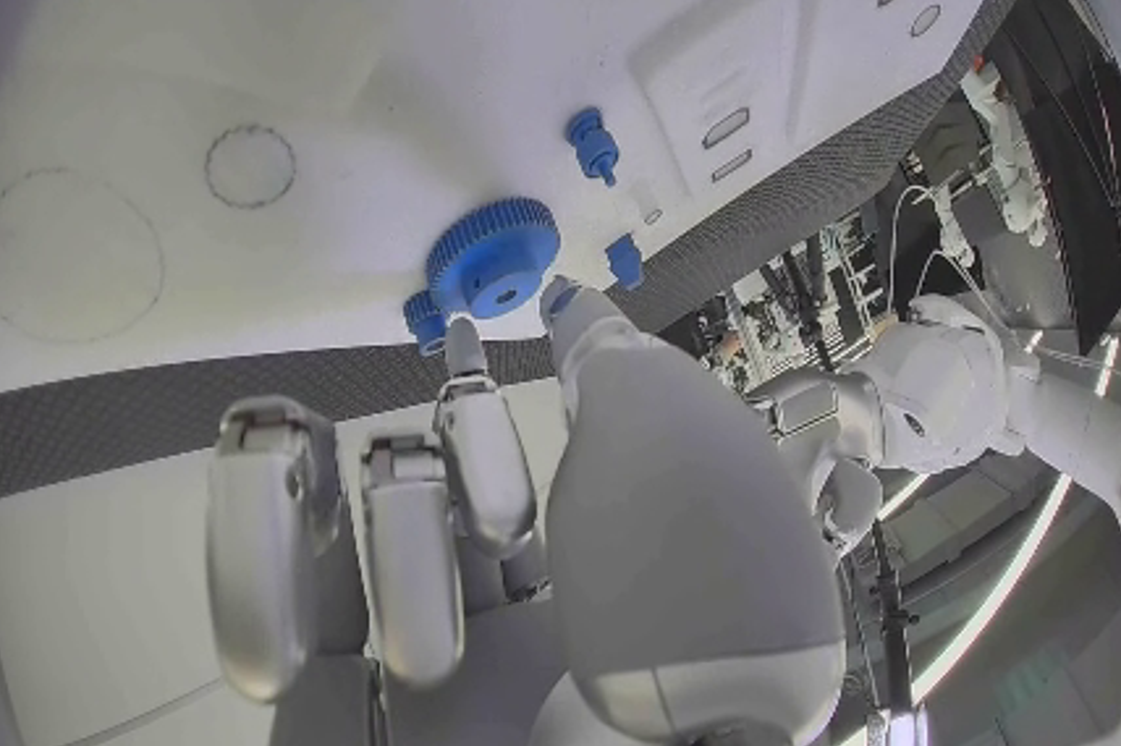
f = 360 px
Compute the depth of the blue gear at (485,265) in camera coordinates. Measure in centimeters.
14.0 cm
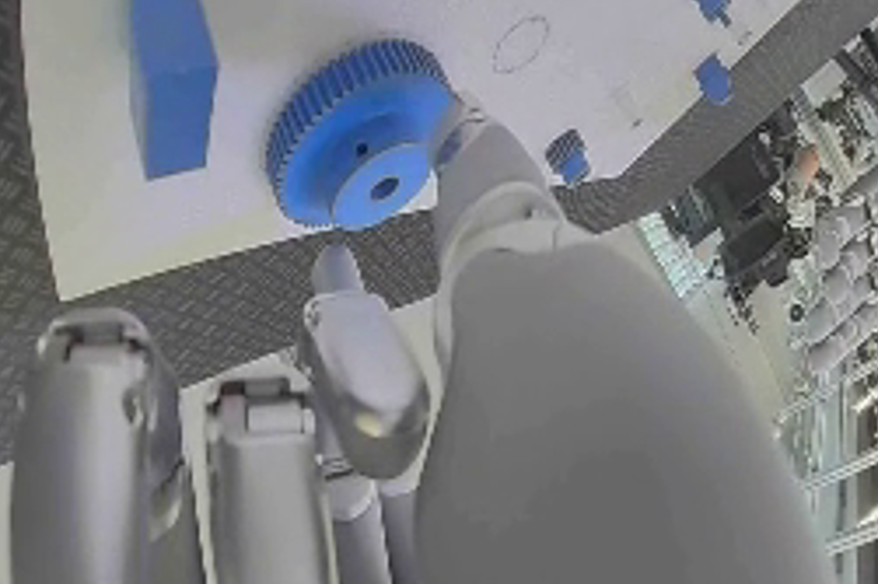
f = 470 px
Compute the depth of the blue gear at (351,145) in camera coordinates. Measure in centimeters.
12.2 cm
